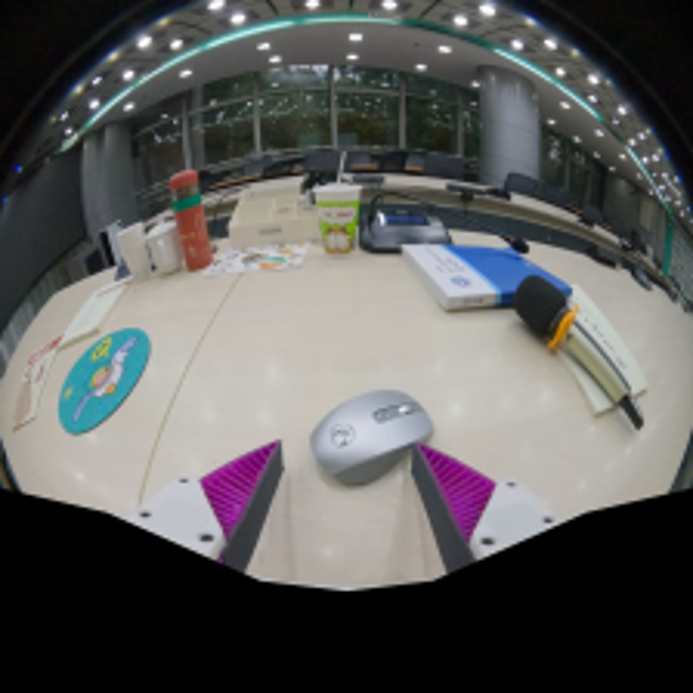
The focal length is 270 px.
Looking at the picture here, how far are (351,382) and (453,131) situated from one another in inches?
231.05

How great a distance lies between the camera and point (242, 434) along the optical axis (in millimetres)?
219

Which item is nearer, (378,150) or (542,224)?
(542,224)

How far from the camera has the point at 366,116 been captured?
3531 millimetres

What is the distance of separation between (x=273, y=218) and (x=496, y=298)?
0.507m

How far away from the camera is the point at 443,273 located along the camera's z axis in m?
0.392

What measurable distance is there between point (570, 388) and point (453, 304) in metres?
0.199

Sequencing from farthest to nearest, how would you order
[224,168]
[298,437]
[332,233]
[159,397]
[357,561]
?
[224,168] → [332,233] → [159,397] → [298,437] → [357,561]

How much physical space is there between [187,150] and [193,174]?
490.0 cm

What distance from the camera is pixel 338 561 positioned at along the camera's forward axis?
0.453ft

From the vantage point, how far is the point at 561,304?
262mm

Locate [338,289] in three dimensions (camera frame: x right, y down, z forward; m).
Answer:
(-0.013, -0.086, 0.408)

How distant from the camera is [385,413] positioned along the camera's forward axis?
0.205 metres

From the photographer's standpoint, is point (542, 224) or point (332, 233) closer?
point (332, 233)

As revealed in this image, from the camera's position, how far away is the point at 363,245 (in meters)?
0.525

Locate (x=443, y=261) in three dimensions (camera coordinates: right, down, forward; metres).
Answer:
(0.168, -0.146, 0.434)

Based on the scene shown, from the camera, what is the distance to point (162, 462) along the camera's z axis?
18.7cm

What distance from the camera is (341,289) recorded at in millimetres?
408

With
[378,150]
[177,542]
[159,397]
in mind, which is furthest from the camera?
[378,150]

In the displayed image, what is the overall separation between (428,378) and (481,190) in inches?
66.94

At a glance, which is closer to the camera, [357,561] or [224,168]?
[357,561]

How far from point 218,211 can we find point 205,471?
1.711 m

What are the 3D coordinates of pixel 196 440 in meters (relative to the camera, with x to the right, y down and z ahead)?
(-0.138, 0.087, 0.210)
